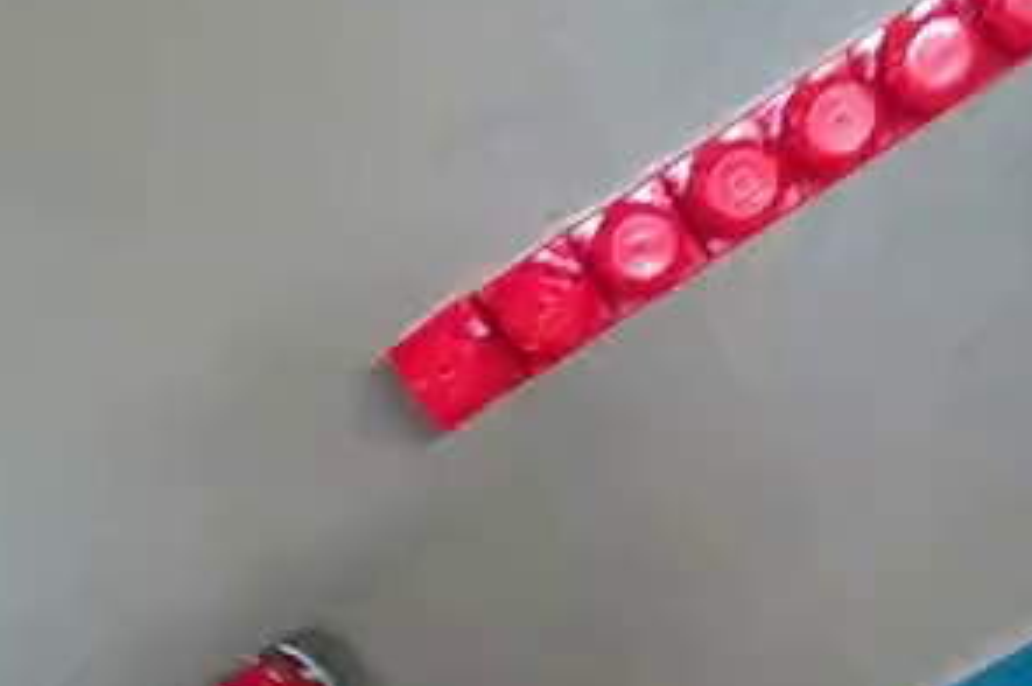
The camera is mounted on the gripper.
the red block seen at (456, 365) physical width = 3.1 cm
